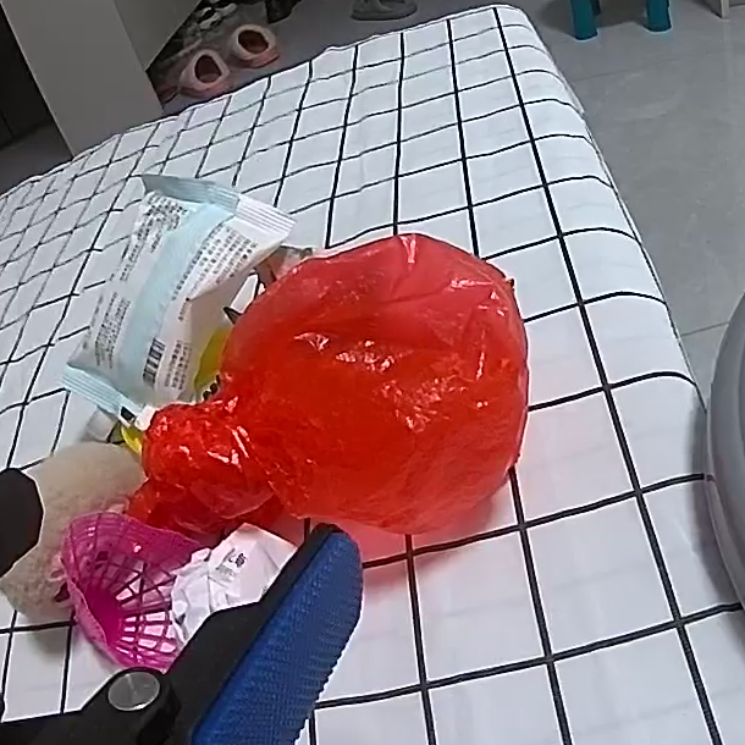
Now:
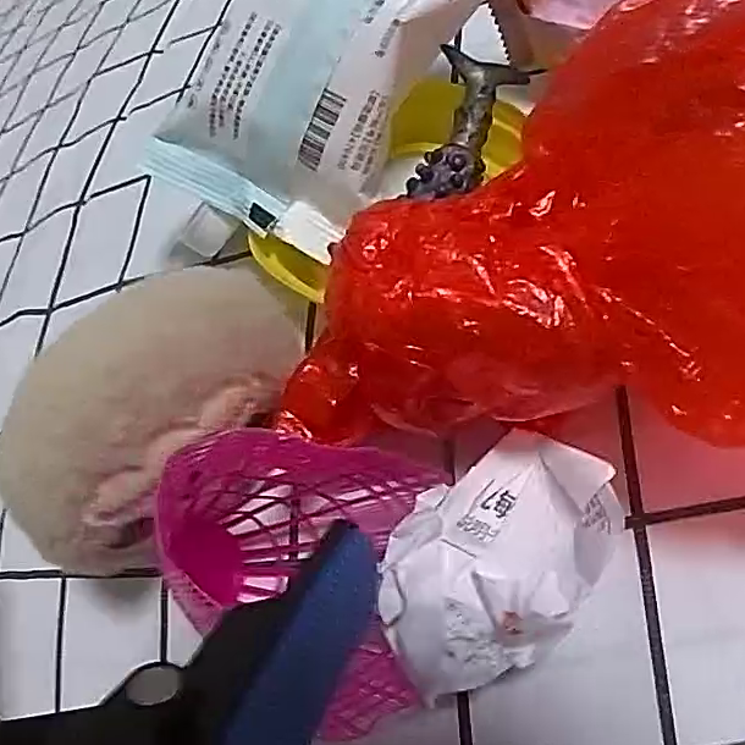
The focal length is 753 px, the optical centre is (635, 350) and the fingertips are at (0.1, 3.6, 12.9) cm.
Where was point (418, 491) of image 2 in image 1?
[195, 553]
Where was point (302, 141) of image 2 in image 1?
[144, 370]
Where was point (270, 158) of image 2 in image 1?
[129, 380]
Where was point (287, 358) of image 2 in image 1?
[133, 490]
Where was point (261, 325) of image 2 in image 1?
[129, 471]
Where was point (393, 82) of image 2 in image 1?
[192, 334]
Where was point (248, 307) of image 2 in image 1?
[122, 461]
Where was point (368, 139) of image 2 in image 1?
[179, 369]
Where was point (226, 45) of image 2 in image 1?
[103, 310]
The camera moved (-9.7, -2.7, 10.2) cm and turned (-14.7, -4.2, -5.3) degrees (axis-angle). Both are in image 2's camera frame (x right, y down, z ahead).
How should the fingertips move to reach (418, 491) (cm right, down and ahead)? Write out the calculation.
Same point in image 1: (195, 553)
Lens distortion: too large to triangulate
Depth ≈ 13.6 cm
Right of the camera ≈ -4.1 cm
Down from the camera ≈ 2.7 cm
From the fingertips = (right, down, depth) - fingertips = (-4.1, 2.7, 13.6) - (0.1, 3.6, 12.9) = (-4.2, -0.9, 0.7) cm
Between the fingers? maybe
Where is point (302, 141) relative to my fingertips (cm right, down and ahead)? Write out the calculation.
Same point in image 1: (144, 370)
Lens distortion: too large to triangulate
Depth ≈ 15.9 cm
Right of the camera ≈ -7.8 cm
Down from the camera ≈ -4.9 cm
From the fingertips = (right, down, depth) - fingertips = (-7.8, -4.9, 15.9) - (0.1, 3.6, 12.9) = (-7.9, -8.5, 3.0) cm
Between the fingers? no
